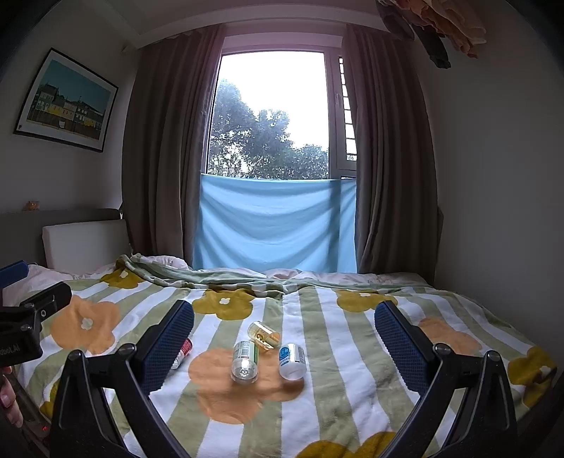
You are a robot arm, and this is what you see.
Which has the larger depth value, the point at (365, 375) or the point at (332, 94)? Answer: point at (332, 94)
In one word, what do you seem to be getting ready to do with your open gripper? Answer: Grasping
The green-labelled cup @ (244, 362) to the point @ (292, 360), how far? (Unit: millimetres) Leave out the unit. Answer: 96
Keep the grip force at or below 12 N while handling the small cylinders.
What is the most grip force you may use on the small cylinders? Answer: I may use at most 12 N of grip force.
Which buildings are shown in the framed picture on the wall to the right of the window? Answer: The framed picture is on the wall to the left of the window, not the right, and it shows a row of colourful buildings.
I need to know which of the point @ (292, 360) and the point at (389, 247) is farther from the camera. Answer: point at (389, 247)
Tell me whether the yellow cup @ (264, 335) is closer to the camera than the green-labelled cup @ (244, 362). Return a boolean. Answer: False
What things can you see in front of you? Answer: I can see four small cup-like cylinders on a striped, flowery bedspread, a window with dark curtains and a light blue cloth, a framed picture, and some hanging clothes.
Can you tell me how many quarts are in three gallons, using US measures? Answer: There are twelve quarts in three US gallons.
